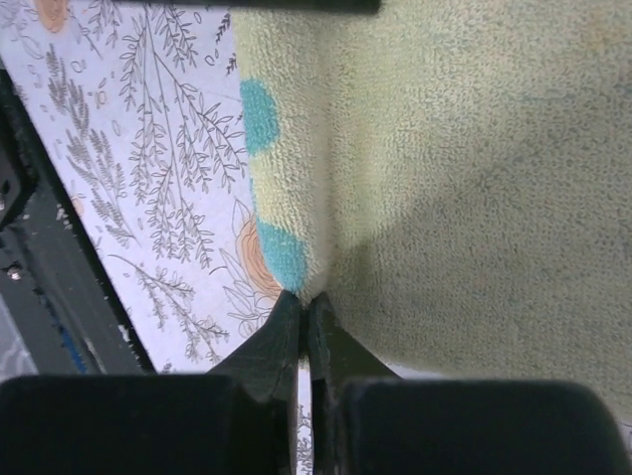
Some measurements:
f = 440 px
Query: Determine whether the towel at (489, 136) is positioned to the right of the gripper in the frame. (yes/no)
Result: Yes
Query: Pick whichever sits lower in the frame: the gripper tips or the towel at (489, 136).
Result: The gripper tips
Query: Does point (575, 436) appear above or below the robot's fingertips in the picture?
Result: Below
